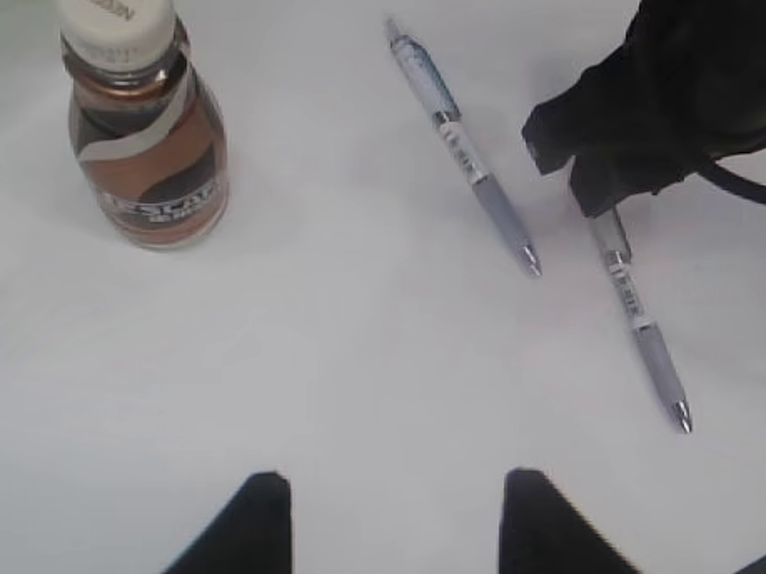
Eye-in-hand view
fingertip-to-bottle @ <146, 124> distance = 19.9 cm.
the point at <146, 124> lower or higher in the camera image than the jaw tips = Higher.
